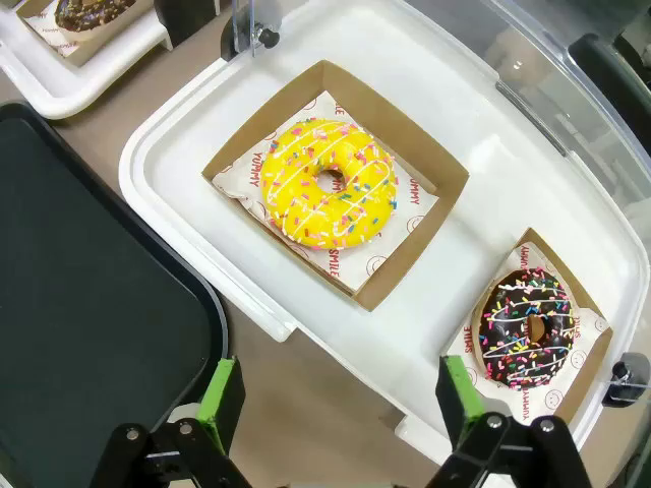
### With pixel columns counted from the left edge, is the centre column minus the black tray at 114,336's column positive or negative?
positive

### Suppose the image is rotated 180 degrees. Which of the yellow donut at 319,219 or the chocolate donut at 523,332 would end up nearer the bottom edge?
the yellow donut

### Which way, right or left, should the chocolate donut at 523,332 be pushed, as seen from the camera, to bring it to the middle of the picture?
left

